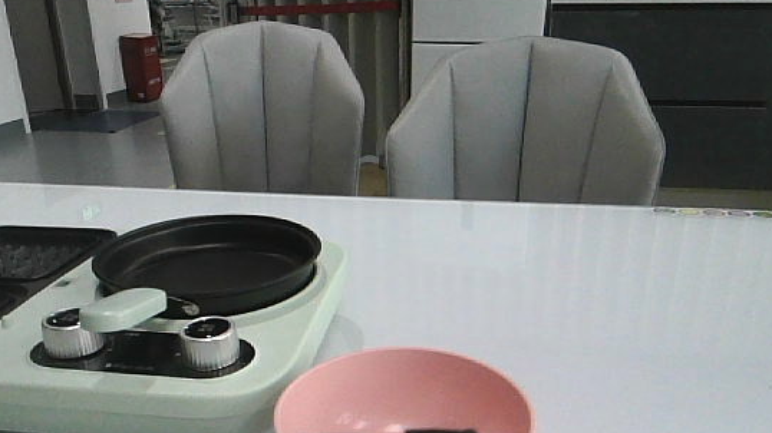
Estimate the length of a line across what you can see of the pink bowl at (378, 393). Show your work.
Real size: about 13.1 cm
Opposite edges: (274, 413), (533, 413)
Size in the image = 533 - 274 = 259 px
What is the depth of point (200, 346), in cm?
39.7
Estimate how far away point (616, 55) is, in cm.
126.2
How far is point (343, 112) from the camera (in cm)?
170.1
